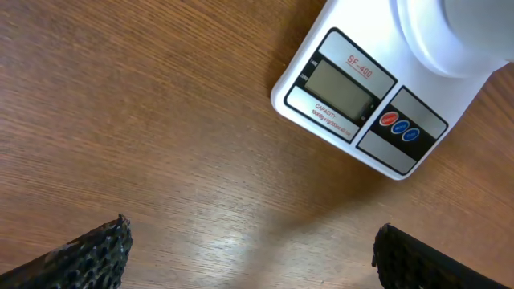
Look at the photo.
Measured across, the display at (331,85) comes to 21 mm.
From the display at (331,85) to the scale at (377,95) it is 40 mm.
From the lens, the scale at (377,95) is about 187 mm away.
